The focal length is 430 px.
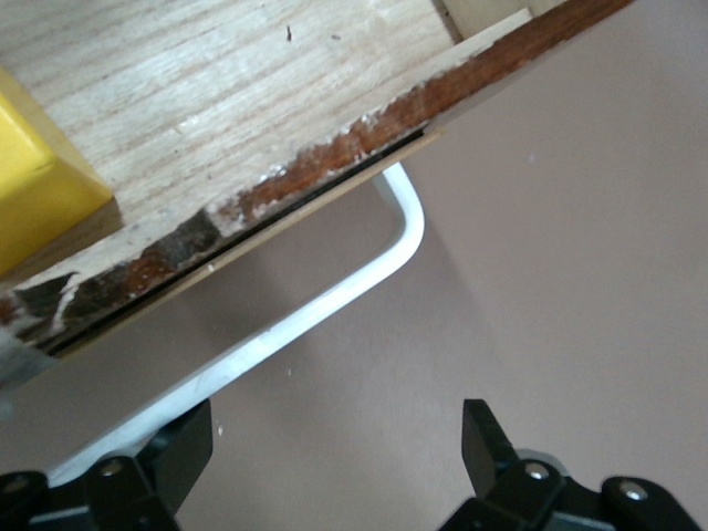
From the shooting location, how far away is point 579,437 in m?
0.321

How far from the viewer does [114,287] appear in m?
0.091

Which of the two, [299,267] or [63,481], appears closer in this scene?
[63,481]

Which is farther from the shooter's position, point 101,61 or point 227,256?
point 101,61

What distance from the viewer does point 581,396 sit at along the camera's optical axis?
0.324 metres

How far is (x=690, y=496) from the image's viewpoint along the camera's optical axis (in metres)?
0.341

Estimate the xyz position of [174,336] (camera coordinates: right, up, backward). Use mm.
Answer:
(-111, -40, -259)

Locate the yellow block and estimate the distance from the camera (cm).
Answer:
(33, 187), 10.0 cm

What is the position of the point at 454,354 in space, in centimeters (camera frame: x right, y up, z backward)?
(6.8, -5.9, -30.2)

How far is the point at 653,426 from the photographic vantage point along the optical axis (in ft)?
1.109

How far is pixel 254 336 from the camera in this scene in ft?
0.432

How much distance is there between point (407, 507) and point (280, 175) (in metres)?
0.269

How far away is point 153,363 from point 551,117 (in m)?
0.336

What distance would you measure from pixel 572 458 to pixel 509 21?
0.309 m

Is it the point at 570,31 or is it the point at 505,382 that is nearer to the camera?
the point at 570,31

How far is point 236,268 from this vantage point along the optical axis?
271 mm

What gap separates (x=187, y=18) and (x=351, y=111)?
0.065 metres

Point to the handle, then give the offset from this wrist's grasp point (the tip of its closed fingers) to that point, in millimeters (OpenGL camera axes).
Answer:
(343, 294), offset (6, 55, 29)

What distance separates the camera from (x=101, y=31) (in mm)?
142
